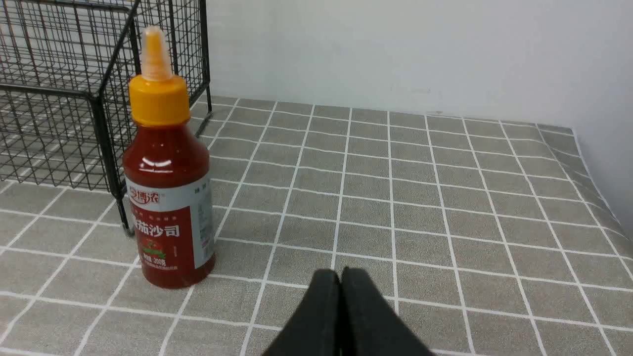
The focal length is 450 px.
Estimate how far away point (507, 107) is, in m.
0.583
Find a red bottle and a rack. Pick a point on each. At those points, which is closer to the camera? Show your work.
Red bottle: at (165, 156), depth ≈ 25.8 cm
Rack: at (71, 48), depth ≈ 56.4 cm
Depths: 25.8 < 56.4
Closer to the camera: red bottle
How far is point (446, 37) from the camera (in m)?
0.534
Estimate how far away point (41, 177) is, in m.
0.404
